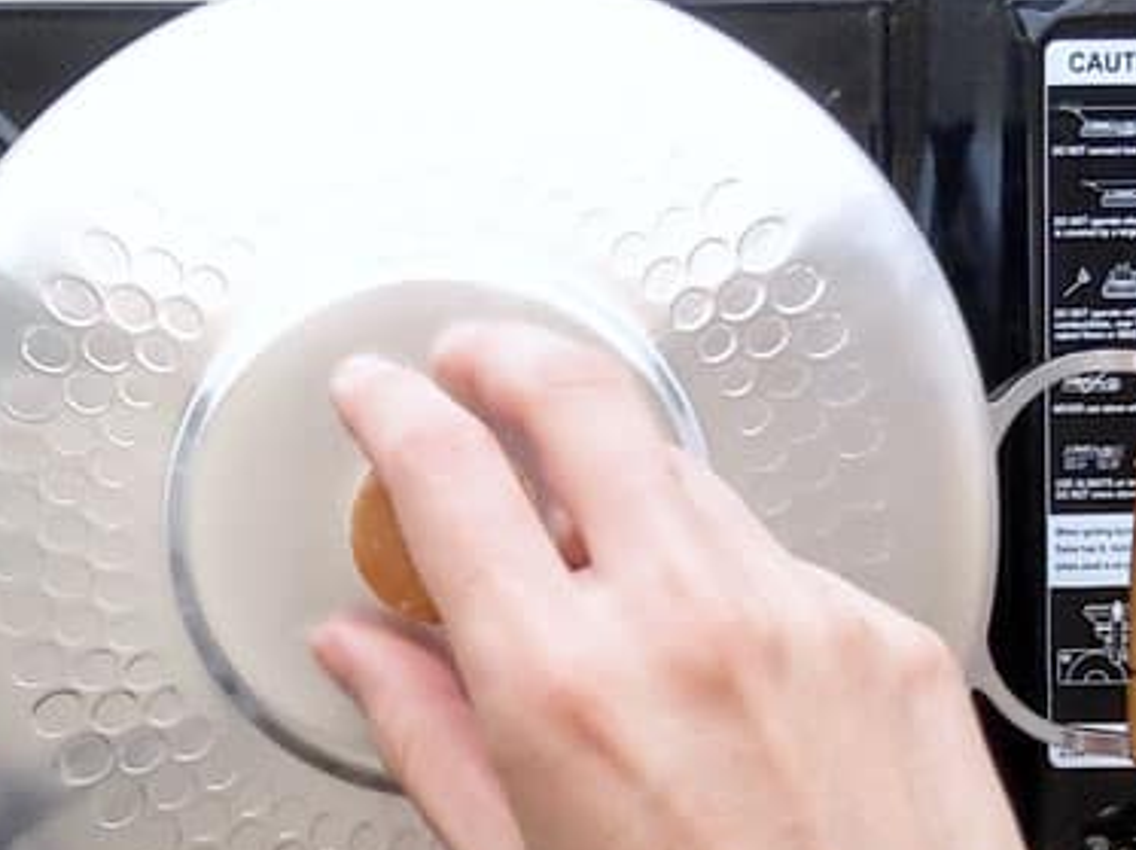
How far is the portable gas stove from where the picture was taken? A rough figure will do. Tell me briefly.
The portable gas stove has a depth from the camera of 82 cm.
